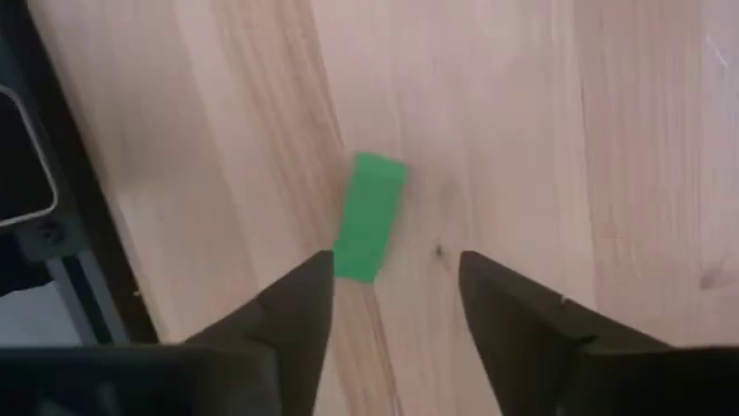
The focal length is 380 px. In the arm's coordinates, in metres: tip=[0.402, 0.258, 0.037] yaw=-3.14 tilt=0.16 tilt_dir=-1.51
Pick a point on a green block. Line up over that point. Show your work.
Green block: pixel (378, 177)
Spot straight below the gripper: (395, 231)
Error right in the image: about -0.007 m
Error up in the image: about 0.022 m
Image right, in the arm's axes = (cos(yaw), sin(yaw)) = (cos(-3.14), sin(-3.14)) = (-1.000, -0.002)
Image up, in the arm's axes = (-sin(yaw), cos(yaw)) = (0.002, -1.000)
Move = error right * image right + error up * image up = -0.007 * (-1.000, -0.002) + 0.022 * (0.002, -1.000) = (0.007, -0.022) m
Goal = tip + move = (0.402, 0.258) + (0.007, -0.022) = (0.409, 0.236) m
Length of the move = sqrt(0.007^2 + (-0.022)^2) = 0.023 m
Lined up already (within 0.02 m)? 0.023 >= 0.02, so no
